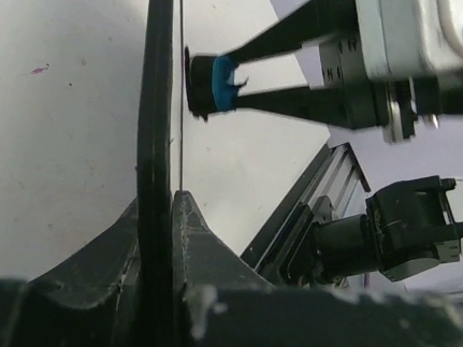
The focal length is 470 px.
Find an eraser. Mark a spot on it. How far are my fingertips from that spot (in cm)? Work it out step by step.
Where the fingertips would meet: pixel (168, 198), depth ≈ 14.9 cm
Eraser: pixel (222, 85), depth ≈ 27.1 cm
Ahead = object depth − fingertip depth = 27.1 − 14.9 = 12.2 cm
Right of the fingertips ≈ 2.8 cm
Down from the fingertips ≈ -5.2 cm
Total distance = √(ahead² + right² + down²) = √(12.2² + 2.8² + (-5.2)²) = 13.6 cm
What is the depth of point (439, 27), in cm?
15.0
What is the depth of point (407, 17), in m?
0.152
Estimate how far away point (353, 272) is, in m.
0.495
